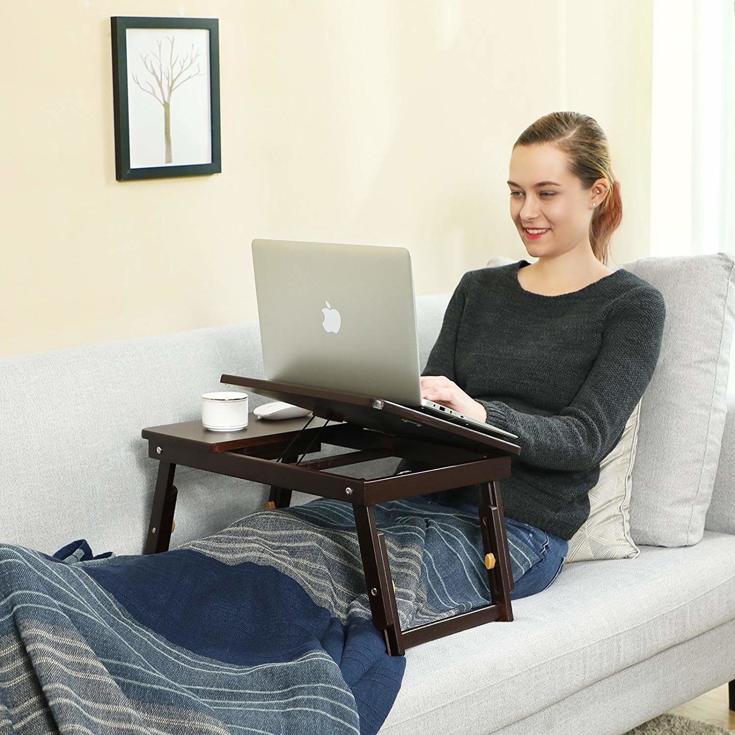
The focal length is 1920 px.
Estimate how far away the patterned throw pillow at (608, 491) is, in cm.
320.2
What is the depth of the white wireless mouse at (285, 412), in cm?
311.7
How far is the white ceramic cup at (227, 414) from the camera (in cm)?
301.6
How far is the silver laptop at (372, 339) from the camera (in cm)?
280.6
